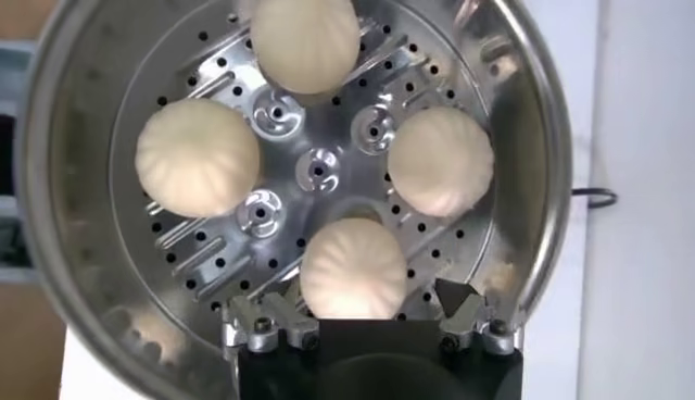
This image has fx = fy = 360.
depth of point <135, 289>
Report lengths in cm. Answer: Maybe 23 cm.
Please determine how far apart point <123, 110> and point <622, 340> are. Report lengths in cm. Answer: Around 57 cm, point to point.
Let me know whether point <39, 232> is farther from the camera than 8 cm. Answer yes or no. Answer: Yes
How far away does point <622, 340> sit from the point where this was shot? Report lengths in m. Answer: That's 0.43 m.
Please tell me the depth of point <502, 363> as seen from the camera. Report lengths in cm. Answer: Its depth is about 14 cm.
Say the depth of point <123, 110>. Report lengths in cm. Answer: Around 24 cm.
